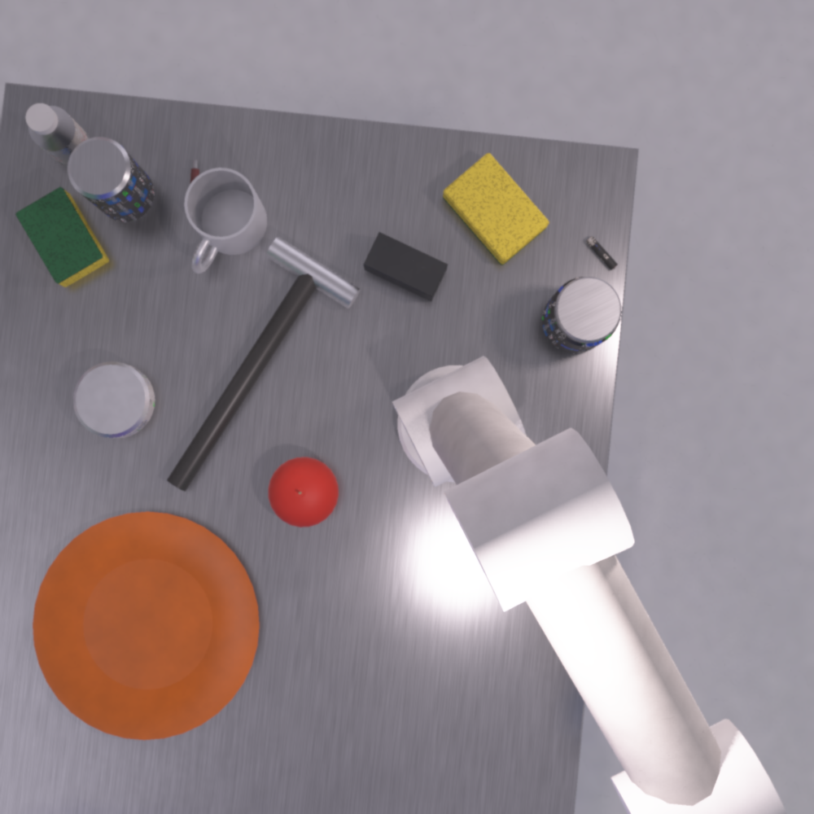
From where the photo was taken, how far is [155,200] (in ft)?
4.315

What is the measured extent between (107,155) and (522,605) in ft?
2.179

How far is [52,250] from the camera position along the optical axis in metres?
1.279

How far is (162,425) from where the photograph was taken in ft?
4.275

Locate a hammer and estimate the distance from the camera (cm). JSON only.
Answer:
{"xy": [263, 350], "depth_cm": 128.2}

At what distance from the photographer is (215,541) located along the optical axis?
4.210ft

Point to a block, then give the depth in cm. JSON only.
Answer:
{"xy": [405, 266], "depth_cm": 127.4}

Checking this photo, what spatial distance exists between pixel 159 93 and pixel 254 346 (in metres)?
1.020

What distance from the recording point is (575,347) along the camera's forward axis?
1.246 meters

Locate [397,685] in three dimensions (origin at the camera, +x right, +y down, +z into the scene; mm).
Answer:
(-11, 313, 1290)

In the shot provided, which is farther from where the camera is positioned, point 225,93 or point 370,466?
point 225,93

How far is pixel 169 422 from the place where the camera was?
1303 mm

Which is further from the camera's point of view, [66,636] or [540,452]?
[66,636]

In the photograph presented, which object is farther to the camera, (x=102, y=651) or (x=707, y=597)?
(x=707, y=597)

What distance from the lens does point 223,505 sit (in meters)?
1.299

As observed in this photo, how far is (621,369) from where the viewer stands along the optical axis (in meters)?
2.098

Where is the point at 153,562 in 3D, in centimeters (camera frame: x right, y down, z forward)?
(-28.6, 17.5, 129.2)

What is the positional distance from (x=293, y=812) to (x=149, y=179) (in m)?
0.729

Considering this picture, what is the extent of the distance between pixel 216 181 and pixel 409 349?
0.931 ft
